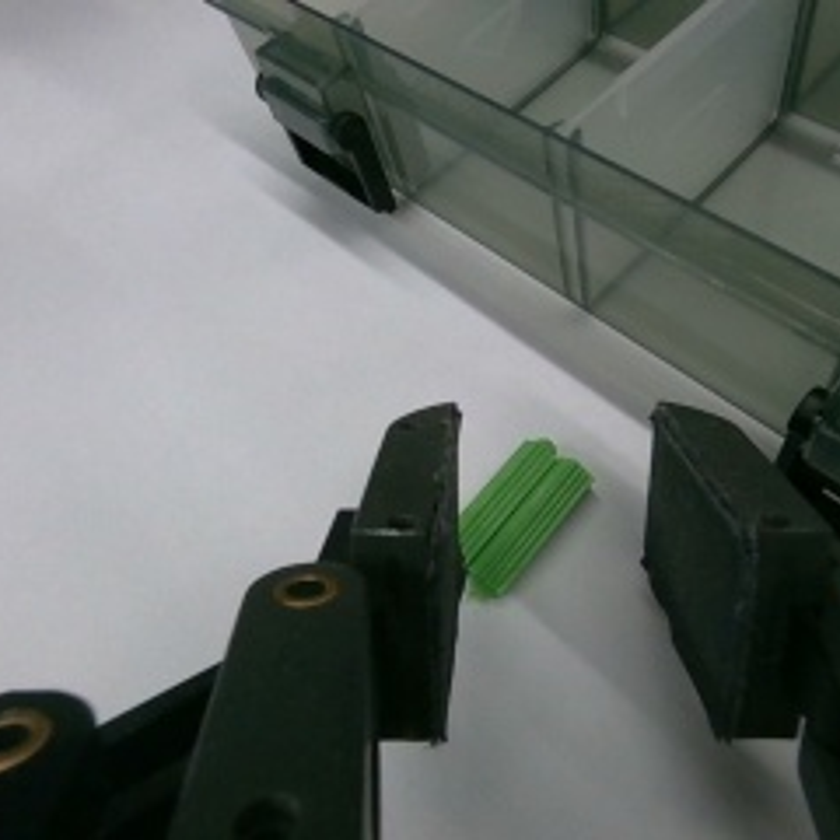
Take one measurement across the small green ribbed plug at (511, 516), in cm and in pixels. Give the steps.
Real size ~ 1.3 cm
Opposite edges: (481, 492), (544, 543)
Size in pixels = sqrt((544 - 481)**2 + (543 - 492)**2) = 81 px
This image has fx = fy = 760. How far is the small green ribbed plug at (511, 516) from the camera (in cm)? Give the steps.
Depth = focal length * real size / size in pixels = 760 * 1.3 / 81 = 12.2 cm
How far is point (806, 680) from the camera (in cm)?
6.9
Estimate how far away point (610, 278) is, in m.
0.121
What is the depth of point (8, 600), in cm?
13.0
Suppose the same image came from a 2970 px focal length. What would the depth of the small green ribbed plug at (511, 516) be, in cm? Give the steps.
Depth = focal length * real size / size in pixels = 2970 * 1.3 / 81 = 47.7 cm
